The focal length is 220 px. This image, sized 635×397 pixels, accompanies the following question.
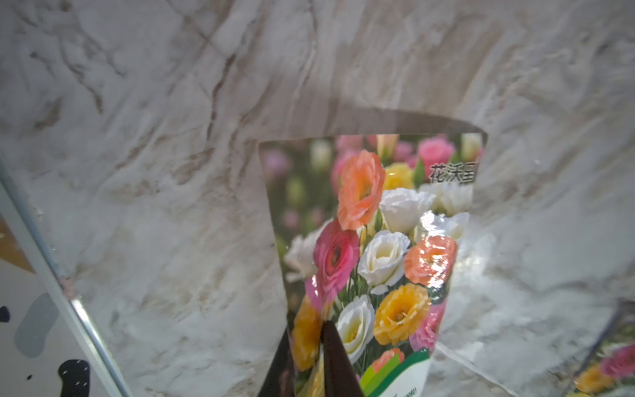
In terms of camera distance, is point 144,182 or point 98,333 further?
point 98,333

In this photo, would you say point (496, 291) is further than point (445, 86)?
Yes

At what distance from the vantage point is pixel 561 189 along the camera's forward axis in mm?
119

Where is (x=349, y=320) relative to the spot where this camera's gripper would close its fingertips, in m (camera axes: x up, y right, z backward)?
(-0.005, 0.018, -0.020)

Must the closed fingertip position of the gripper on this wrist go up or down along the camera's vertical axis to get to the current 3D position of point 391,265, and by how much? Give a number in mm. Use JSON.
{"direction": "up", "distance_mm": 21}

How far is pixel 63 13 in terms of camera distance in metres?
0.093

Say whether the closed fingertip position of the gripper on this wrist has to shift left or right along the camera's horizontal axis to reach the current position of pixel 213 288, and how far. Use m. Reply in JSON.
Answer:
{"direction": "left", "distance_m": 0.061}

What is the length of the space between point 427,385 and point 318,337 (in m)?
0.138

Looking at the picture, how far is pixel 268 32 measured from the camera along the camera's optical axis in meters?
0.096

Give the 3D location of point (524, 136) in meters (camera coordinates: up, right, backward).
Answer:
(0.033, 0.105, -0.111)

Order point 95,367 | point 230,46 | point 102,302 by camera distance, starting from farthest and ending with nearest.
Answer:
point 95,367 → point 102,302 → point 230,46

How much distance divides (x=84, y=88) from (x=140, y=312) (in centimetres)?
11.9

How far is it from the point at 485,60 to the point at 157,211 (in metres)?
0.175

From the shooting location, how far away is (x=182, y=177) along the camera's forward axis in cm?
11.5

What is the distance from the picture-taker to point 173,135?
0.109 meters

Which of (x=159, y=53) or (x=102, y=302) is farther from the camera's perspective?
(x=102, y=302)

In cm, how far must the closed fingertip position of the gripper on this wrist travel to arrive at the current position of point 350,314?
2.7

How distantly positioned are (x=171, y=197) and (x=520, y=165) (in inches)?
7.23

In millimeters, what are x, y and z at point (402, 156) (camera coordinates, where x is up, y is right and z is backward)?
(22, 42, -105)

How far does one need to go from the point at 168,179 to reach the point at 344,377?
0.377ft

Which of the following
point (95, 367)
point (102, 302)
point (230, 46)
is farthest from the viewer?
point (95, 367)

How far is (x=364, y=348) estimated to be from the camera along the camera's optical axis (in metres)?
0.126

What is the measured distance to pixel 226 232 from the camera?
125 mm

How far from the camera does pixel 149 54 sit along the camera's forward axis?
9.8cm

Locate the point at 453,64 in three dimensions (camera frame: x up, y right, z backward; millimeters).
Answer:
(60, 63, -100)

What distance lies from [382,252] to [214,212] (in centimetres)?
9.1

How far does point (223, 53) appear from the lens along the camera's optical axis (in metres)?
0.098
